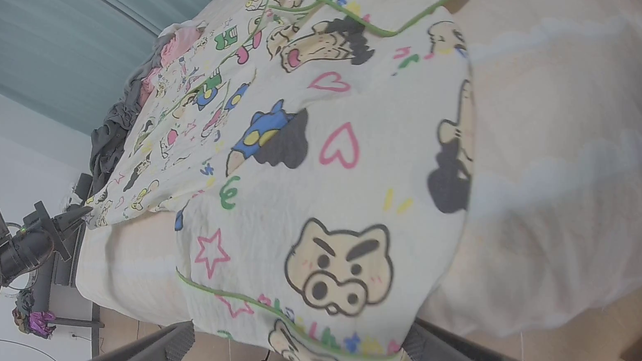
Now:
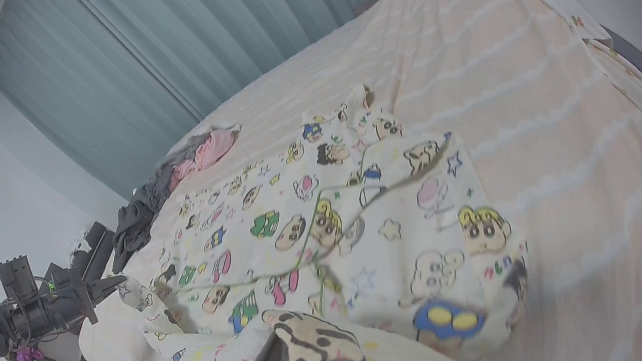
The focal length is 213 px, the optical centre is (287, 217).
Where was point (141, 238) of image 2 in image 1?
[116, 155]
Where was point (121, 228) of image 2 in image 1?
[95, 150]
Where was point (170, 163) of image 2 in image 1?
[138, 77]
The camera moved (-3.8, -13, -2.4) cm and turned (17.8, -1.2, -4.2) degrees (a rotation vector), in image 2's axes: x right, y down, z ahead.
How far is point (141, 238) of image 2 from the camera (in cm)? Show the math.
Same point in image 1: (116, 155)
Lens distortion: too large to triangulate
Depth ≈ 60.8 cm
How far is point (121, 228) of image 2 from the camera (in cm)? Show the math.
Same point in image 1: (95, 150)
Lens distortion: too large to triangulate
Depth ≈ 63.2 cm
